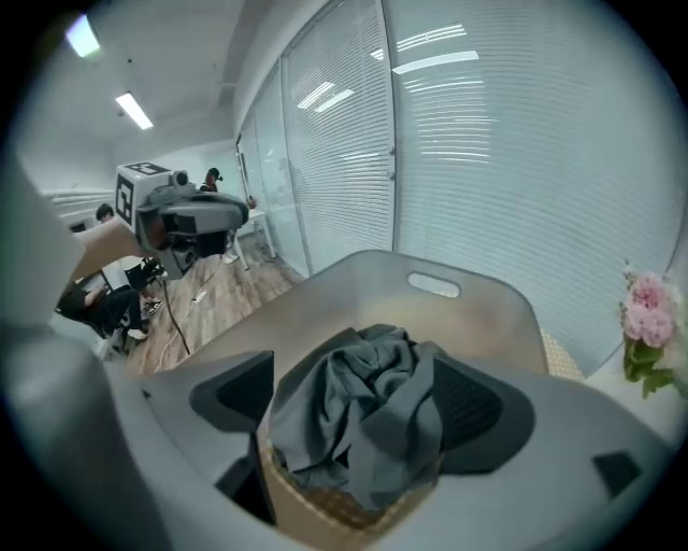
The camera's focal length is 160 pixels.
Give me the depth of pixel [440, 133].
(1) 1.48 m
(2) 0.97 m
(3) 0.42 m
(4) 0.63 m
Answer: (3)
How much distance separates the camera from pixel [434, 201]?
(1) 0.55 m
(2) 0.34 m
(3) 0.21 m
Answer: (1)
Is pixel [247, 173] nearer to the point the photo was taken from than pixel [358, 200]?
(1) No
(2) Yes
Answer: (1)
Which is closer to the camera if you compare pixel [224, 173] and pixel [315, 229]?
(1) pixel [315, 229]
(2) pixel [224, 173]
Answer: (1)
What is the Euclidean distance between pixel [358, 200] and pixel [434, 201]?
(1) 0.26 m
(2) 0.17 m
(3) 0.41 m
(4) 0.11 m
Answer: (3)
